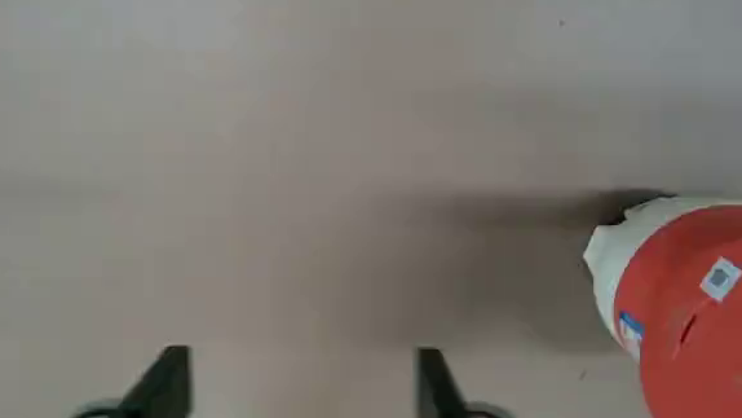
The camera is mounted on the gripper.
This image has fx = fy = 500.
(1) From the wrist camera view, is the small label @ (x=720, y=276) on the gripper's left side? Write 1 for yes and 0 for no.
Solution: 0
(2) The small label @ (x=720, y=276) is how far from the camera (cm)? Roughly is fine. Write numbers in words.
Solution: thirty-six centimetres
